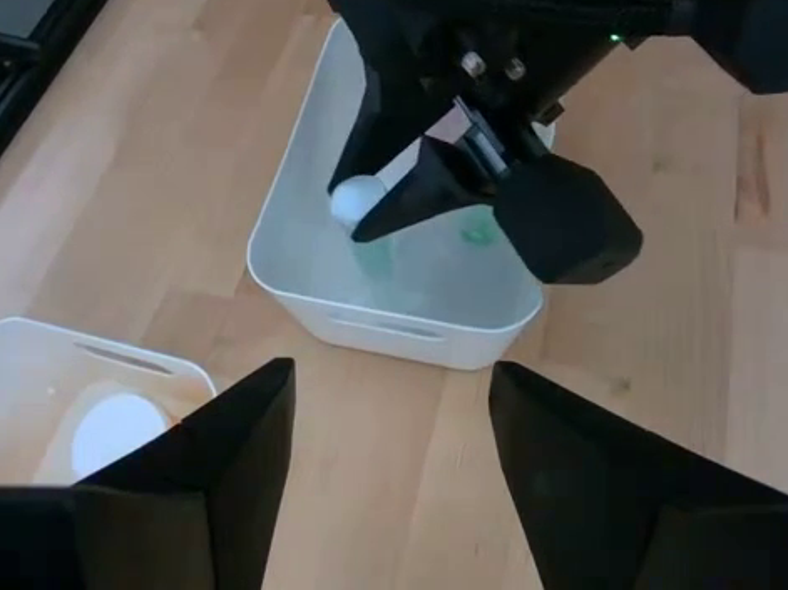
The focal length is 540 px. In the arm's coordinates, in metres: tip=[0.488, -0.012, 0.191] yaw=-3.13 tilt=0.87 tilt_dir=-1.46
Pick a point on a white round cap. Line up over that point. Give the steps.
White round cap: pixel (119, 432)
Going straight down, the gripper lands at: (413, 517)
Offset right in the picture ≈ -0.129 m
Offset up in the picture ≈ 0.028 m
Picture right, in the arm's axes = (cos(yaw), sin(yaw)) = (cos(-3.13), sin(-3.13)) = (-1.000, -0.012)
Picture up, in the arm's axes = (-sin(yaw), cos(yaw)) = (0.012, -1.000)
Move = offset right * picture right + offset up * picture up = -0.129 * (-1.000, -0.012) + 0.028 * (0.012, -1.000) = (0.129, -0.026) m
Goal = tip + move = (0.488, -0.012) + (0.129, -0.026) = (0.617, -0.038) m
Distance to move = sqrt(0.129^2 + (-0.026)^2) = 0.132 m
Lined up before moving (within 0.02 m)? 0.132 >= 0.02, so no
